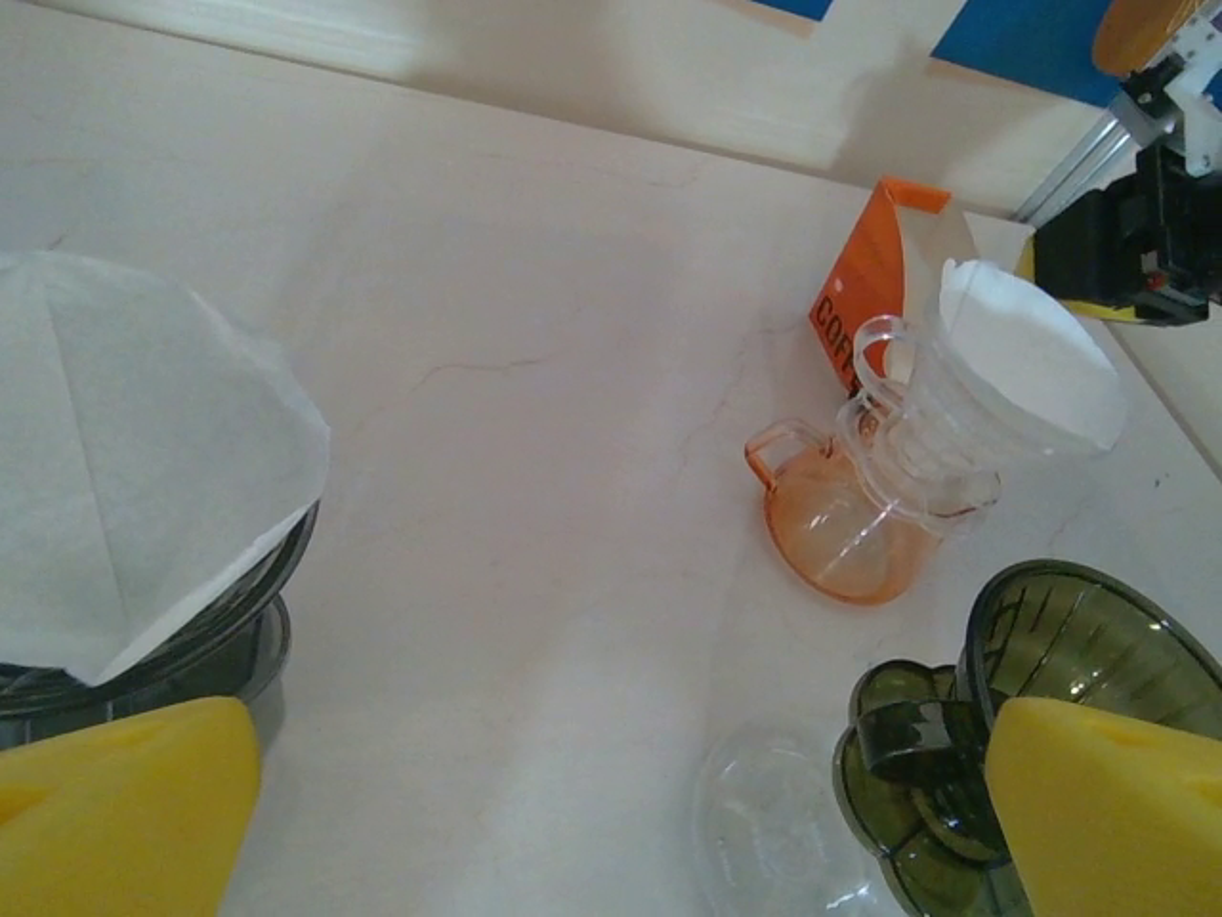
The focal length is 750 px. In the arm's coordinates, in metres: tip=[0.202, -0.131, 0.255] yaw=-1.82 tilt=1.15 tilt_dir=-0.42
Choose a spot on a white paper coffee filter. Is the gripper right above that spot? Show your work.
White paper coffee filter: pixel (167, 438)
Going straight down, the gripper lands: below the picture
Gap right in the picture: about -0.090 m
Gap up in the picture: about 0.089 m
Picture right, in the arm's axes = (cos(yaw), sin(yaw)) = (cos(-1.82), sin(-1.82)) = (-0.247, -0.969)
Picture up, in the arm's axes = (-sin(yaw), cos(yaw)) = (0.969, -0.247)
Move = gap right * picture right + gap up * picture up = -0.090 * (-0.247, -0.969) + 0.089 * (0.969, -0.247) = (0.108, 0.065) m
Goal = tip + move = (0.202, -0.131) + (0.108, 0.065) = (0.310, -0.066) m
Length of the move = sqrt(0.108^2 + 0.065^2) = 0.126 m
Lined up (within 0.02 m)? 0.126 >= 0.02, so no
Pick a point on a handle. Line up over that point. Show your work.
Handle: pixel (787, 430)
Going straight down, the gripper lands: below the picture
Gap right in the picture: about 0.159 m
Gap up in the picture: about 0.234 m
Picture right, in the arm's axes = (cos(yaw), sin(yaw)) = (cos(-1.82), sin(-1.82)) = (-0.247, -0.969)
Picture up, in the arm's axes = (-sin(yaw), cos(yaw)) = (0.969, -0.247)
Move = gap right * picture right + gap up * picture up = 0.159 * (-0.247, -0.969) + 0.234 * (0.969, -0.247) = (0.187, -0.212) m
Goal = tip + move = (0.202, -0.131) + (0.187, -0.212) = (0.389, -0.343) m
Length of the move = sqrt(0.187^2 + (-0.212)^2) = 0.283 m
Lined up before moving (within 0.02 m)? 0.283 >= 0.02, so no
